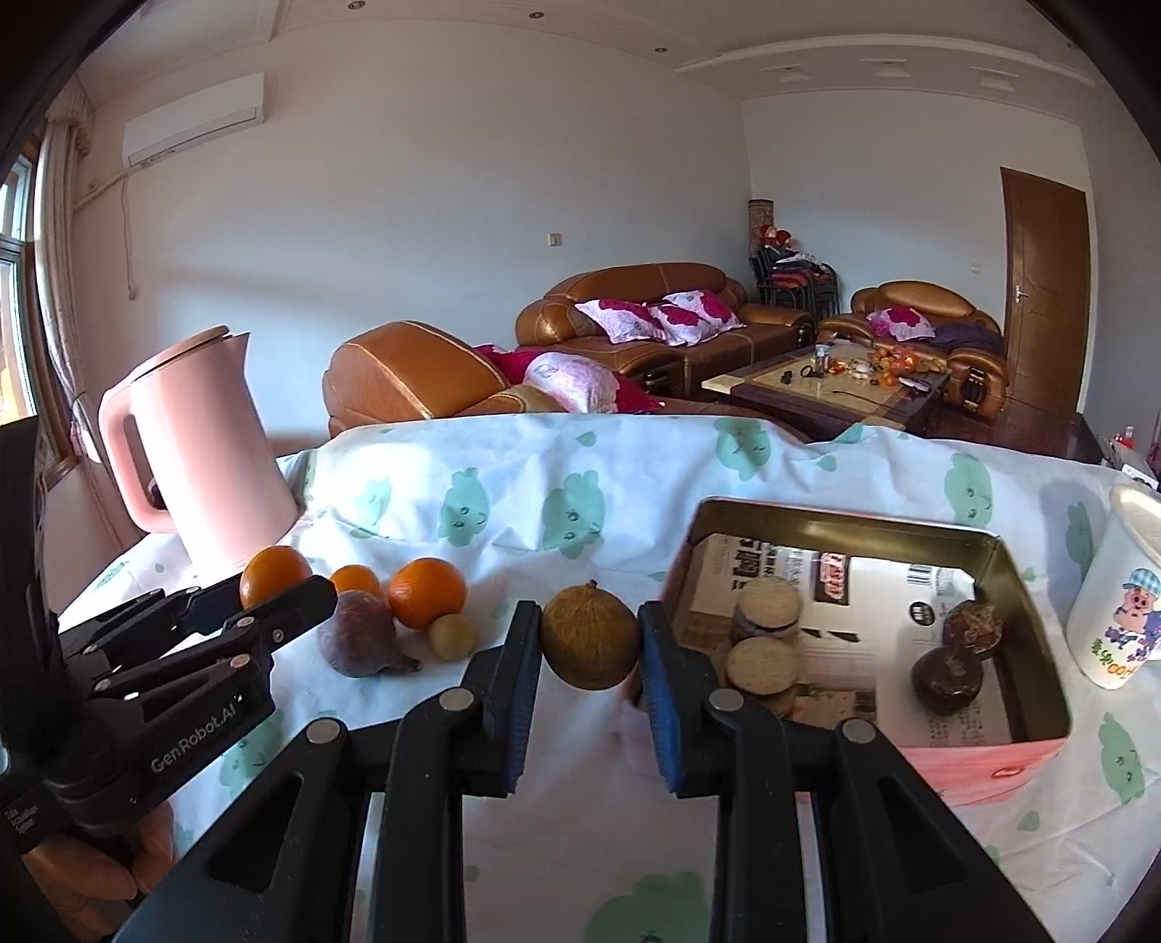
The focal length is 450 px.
**If the medium orange at (427, 592) and the dull yellow-brown fruit at (590, 637) were towed in a line straight toward the camera, would the dull yellow-brown fruit at (590, 637) be in front?**
yes

**With equal real widths, which would appear narrower in the image: the medium orange at (427, 592) or the dull yellow-brown fruit at (590, 637)?**
the medium orange

